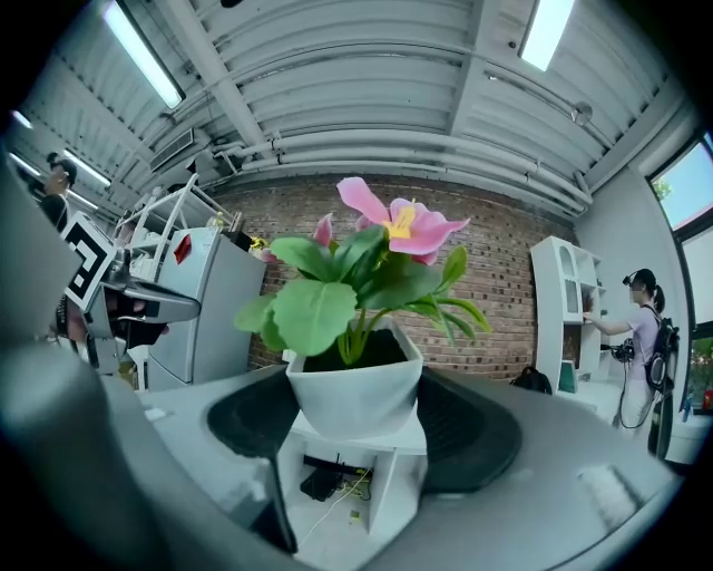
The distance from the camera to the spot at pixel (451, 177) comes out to 1.4 m.
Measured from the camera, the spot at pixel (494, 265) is 1.2 m away.
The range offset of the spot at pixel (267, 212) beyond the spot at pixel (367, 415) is 1.4 m.
